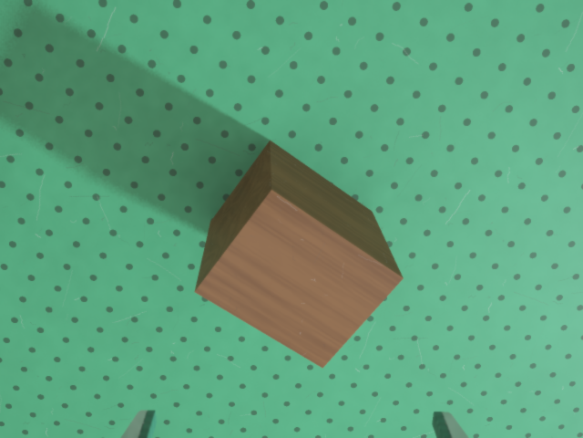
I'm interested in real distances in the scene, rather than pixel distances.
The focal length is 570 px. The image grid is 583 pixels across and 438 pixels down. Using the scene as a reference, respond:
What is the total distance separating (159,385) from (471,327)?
0.186 meters

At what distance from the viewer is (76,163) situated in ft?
0.938

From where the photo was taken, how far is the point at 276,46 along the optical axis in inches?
10.57

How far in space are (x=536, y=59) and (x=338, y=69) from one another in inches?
3.73

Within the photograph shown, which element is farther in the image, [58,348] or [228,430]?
[228,430]

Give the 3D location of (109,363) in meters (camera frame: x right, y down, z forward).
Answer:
(-0.106, 0.084, 0.332)

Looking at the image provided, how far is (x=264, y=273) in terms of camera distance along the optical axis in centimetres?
23.1

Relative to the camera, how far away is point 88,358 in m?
0.330

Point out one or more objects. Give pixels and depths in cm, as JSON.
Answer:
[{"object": "block", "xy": [296, 257], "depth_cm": 22.9}]

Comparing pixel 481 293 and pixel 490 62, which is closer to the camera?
pixel 490 62

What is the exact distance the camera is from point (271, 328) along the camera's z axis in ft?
0.791

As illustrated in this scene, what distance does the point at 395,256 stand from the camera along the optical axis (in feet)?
1.029

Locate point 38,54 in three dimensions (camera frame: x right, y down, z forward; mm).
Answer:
(-118, -77, 265)

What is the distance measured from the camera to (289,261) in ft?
0.753

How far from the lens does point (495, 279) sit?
0.322m

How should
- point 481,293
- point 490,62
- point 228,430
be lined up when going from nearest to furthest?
point 490,62
point 481,293
point 228,430

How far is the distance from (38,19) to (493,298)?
0.902ft

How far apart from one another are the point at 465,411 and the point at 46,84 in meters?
0.301
